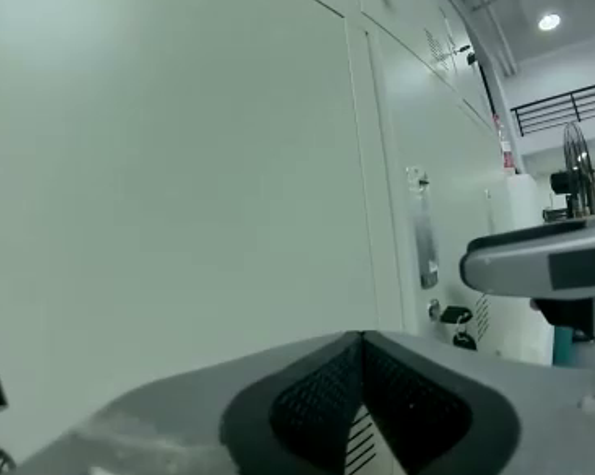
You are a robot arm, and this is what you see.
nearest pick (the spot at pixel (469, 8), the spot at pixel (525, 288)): spot at pixel (525, 288)
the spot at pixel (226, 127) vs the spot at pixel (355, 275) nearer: spot at pixel (226, 127)
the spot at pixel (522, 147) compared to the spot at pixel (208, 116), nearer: spot at pixel (208, 116)
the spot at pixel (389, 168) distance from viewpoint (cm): 18.5
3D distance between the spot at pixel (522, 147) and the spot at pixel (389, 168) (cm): 614.5
